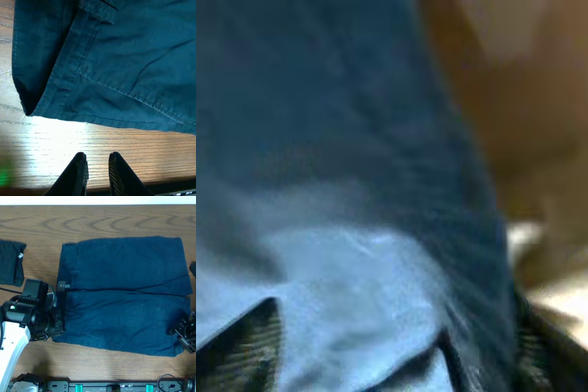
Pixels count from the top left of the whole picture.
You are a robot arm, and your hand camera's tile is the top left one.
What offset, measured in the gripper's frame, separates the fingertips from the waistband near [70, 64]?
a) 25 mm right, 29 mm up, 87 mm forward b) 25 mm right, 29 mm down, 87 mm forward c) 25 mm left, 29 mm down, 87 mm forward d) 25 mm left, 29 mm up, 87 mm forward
d
